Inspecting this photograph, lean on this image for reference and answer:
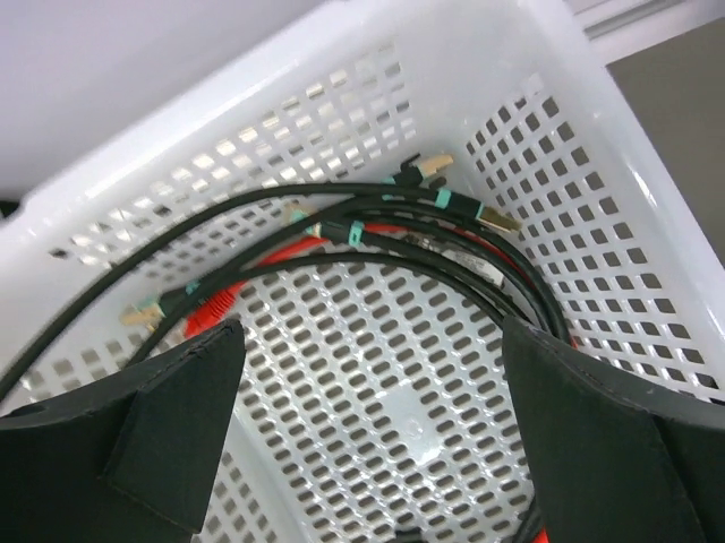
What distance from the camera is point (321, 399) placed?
259 millimetres

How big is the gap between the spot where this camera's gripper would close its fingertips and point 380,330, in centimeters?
10.7

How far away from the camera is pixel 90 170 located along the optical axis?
163 mm

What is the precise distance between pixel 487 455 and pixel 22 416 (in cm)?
23.4

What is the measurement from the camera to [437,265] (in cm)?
23.1

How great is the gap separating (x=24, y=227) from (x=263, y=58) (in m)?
0.112

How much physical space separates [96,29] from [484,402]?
26.6 cm

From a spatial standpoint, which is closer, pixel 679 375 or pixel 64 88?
pixel 679 375

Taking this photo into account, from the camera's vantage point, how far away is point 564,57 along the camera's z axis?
144 millimetres

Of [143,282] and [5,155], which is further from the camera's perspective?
[5,155]

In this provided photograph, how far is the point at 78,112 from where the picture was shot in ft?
0.808

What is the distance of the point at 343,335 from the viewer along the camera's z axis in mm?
257

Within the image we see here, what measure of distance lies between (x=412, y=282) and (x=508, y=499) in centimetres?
13.6

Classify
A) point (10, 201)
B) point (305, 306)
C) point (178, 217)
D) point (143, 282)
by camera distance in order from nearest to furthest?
point (178, 217) < point (143, 282) < point (305, 306) < point (10, 201)

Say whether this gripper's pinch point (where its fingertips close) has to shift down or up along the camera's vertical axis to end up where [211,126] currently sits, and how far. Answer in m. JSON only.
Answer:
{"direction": "up", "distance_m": 0.072}

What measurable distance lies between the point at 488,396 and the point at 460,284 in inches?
2.67

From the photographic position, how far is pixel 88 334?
212 mm

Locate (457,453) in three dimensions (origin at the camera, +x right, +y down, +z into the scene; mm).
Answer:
(51, 104, 253)

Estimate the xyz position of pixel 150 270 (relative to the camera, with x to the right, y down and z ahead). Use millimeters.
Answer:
(-109, -1, 220)

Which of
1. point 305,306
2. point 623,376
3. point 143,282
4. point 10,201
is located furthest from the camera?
point 10,201

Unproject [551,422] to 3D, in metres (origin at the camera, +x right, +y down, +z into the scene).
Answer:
(0.044, 0.037, 0.107)

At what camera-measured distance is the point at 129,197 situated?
0.173 meters

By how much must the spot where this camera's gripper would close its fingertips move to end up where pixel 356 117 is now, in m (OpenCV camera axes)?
(-0.006, -0.085, 0.039)

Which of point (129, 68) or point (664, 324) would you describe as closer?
point (664, 324)

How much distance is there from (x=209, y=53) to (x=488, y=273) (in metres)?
0.191

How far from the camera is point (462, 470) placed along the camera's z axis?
0.253 m

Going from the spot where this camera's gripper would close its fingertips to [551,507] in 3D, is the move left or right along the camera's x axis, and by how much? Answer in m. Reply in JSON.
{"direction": "right", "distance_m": 0.044}
